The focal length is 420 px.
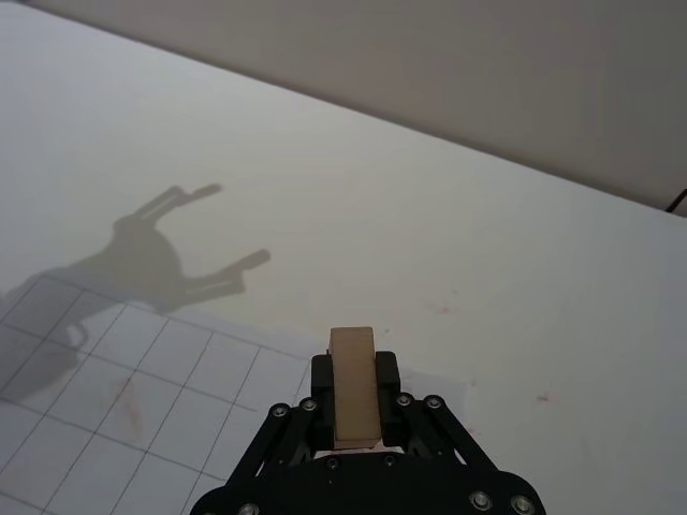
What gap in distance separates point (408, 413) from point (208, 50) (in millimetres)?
437

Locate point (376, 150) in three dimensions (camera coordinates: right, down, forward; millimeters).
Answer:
(30, -96, 378)

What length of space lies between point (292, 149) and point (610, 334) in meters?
0.284

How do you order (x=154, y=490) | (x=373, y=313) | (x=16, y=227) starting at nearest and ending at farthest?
1. (x=154, y=490)
2. (x=373, y=313)
3. (x=16, y=227)

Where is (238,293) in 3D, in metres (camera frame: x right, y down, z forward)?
(-0.071, 0.024, 0.290)

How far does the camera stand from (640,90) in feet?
0.979

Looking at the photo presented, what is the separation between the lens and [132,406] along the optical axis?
0.241 meters

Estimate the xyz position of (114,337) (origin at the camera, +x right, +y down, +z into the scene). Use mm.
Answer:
(-145, 51, 267)

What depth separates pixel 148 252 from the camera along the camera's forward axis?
12.12 inches

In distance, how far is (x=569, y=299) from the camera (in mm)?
296

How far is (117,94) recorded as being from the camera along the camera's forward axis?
410mm

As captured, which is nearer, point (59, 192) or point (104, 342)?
point (104, 342)

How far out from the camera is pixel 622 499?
22.4cm

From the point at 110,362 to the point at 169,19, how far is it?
1.196 feet

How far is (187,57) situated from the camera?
17.98 inches

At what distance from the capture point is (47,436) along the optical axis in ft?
0.755

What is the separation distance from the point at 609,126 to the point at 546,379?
0.204 meters

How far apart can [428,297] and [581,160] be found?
188 millimetres

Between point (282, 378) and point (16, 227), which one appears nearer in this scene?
point (282, 378)

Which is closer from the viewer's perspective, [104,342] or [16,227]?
[104,342]

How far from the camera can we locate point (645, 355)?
273 millimetres

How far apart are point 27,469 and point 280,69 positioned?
1.235 ft

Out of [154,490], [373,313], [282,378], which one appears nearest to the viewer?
[154,490]
